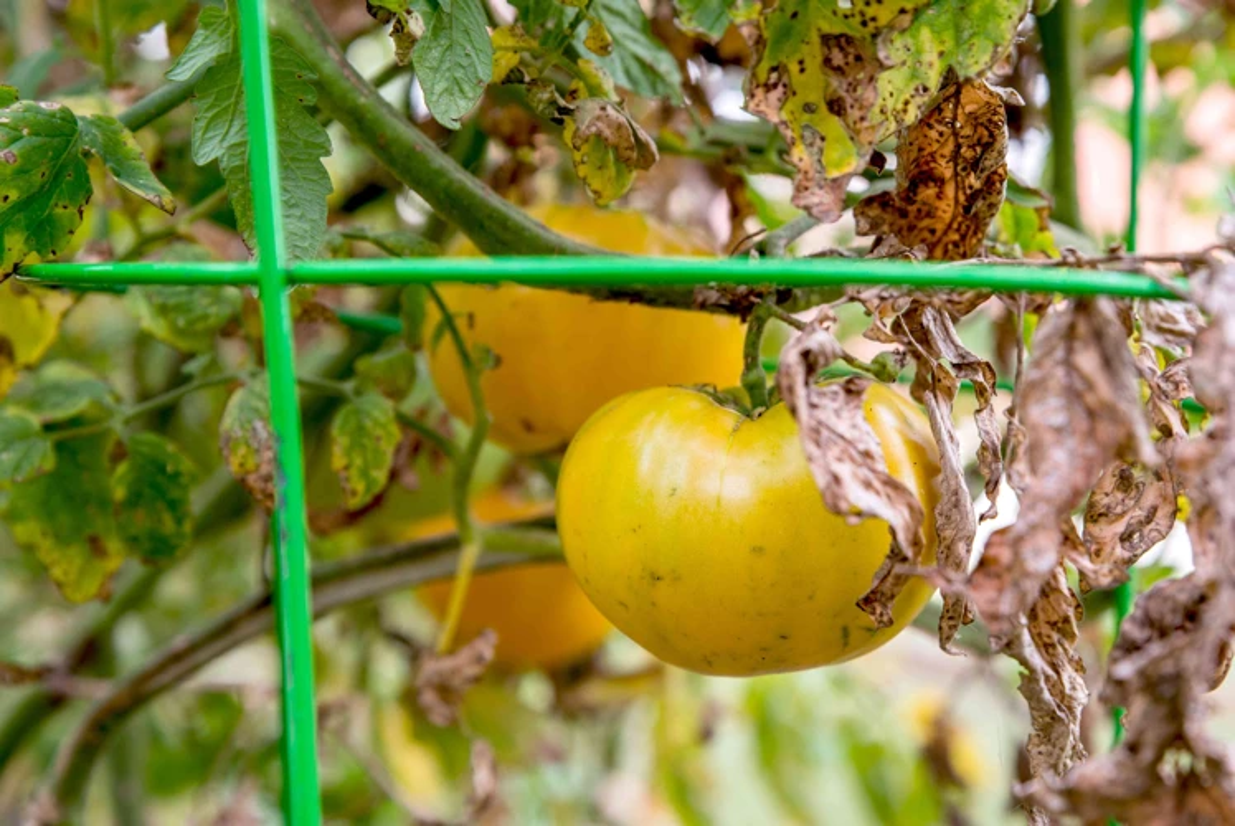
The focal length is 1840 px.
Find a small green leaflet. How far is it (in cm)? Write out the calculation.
Position in the image: (293, 146)
Edges: (231, 55), (312, 256)
Size in the image = √((312 − 231)² + (256 − 55)²) = 217 px
Actual size ≈ 5.3 cm
Depth = focal length × actual size ÷ size in the image = 1840 × 5.3 ÷ 217 = 44.9 cm
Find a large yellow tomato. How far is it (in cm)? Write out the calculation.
Position in the image: (730, 531)
Edges: (558, 498), (928, 560)
Size in the image = √((928 − 558)² + (560 − 498)²) = 375 px
Actual size ≈ 9.2 cm
Depth = focal length × actual size ÷ size in the image = 1840 × 9.2 ÷ 375 = 45.1 cm
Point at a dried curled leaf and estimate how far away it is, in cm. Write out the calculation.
Position in the image: (1064, 448)
Edges: (1001, 633), (1110, 303)
Size in the image = √((1110 − 1001)² + (633 − 303)²) = 348 px
Actual size ≈ 7.3 cm
Depth = focal length × actual size ÷ size in the image = 1840 × 7.3 ÷ 348 = 38.6 cm
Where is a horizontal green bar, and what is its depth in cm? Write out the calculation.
Position in the image: (616, 273)
Edges: (22, 273), (1169, 298)
Size in the image = √((1169 − 22)² + (298 − 273)²) = 1147 px
Actual size ≈ 23.8 cm
Depth = focal length × actual size ÷ size in the image = 1840 × 23.8 ÷ 1147 = 38.2 cm
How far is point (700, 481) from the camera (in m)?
0.448
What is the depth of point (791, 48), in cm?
45.5
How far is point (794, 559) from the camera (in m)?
0.443
